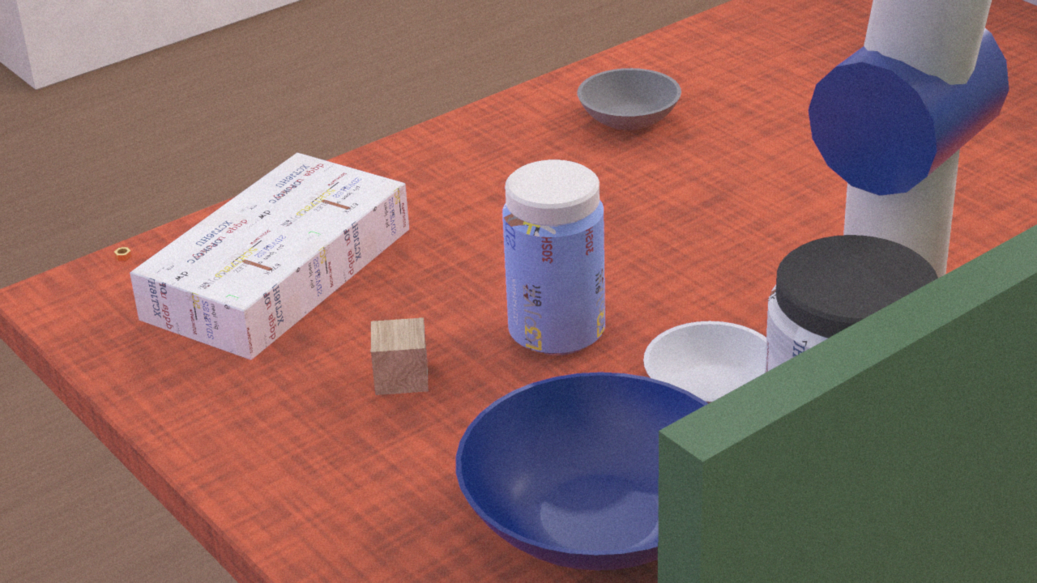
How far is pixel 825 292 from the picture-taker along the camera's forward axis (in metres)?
0.90

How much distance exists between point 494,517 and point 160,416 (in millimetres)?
237

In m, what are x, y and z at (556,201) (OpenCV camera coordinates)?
(0.022, -0.052, 1.027)

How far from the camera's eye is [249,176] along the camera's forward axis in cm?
258.3

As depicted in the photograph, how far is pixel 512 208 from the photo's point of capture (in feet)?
3.41

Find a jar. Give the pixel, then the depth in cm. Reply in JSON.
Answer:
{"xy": [554, 257], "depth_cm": 104.0}

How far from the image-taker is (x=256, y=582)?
94.5cm

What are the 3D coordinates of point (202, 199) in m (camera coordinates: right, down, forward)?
(-0.453, -0.132, 2.534)

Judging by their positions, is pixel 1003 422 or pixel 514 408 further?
pixel 514 408

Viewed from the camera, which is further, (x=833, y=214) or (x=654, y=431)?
(x=833, y=214)

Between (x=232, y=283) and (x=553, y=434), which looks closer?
(x=553, y=434)

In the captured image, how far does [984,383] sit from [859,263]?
297 millimetres

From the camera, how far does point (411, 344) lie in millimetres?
1047

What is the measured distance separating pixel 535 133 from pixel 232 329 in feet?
1.09

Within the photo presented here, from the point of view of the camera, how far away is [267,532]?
961 millimetres

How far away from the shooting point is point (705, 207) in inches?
48.24

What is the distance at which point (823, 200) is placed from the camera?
122.7 centimetres

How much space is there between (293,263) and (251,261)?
2.7 cm
